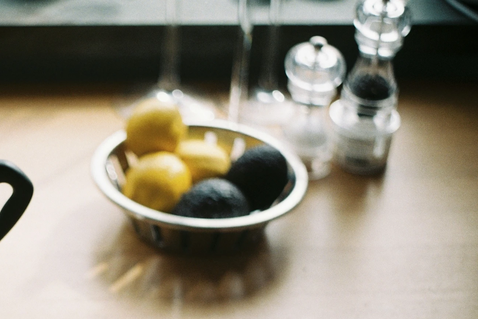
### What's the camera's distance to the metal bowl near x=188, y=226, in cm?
103.8 cm from the camera.

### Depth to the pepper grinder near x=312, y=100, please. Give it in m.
Somewhere near 1.202 m.

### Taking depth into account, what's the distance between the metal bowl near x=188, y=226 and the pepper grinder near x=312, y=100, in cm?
~24.8 cm

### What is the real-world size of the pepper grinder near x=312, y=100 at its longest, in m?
About 0.138 m, I think.

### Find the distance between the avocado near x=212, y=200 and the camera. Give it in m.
Somewhere near 1.052 m.

